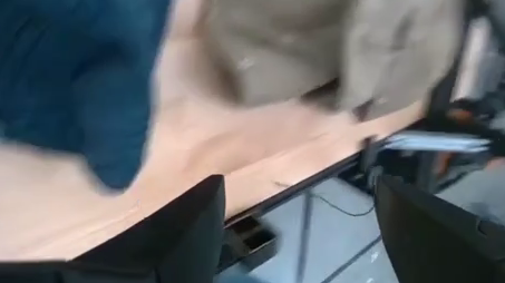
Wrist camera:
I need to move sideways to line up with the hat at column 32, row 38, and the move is 0.135 m left.
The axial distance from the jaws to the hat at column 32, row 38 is 0.096 m.
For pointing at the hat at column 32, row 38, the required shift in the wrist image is up.
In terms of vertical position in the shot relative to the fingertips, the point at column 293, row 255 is further down.
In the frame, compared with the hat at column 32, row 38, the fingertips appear lower.
